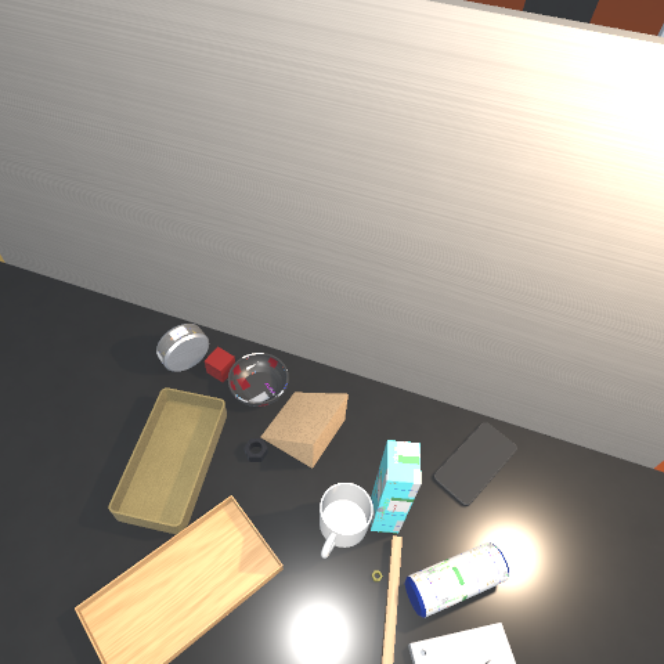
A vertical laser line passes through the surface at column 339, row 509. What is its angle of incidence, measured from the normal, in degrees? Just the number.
1
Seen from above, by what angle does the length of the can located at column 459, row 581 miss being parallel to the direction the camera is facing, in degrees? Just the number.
64
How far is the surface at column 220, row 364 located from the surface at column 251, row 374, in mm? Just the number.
57
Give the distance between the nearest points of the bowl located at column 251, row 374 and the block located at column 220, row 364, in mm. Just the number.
8
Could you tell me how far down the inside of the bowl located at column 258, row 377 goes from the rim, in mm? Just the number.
27
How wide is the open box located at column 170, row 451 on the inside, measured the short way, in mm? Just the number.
102
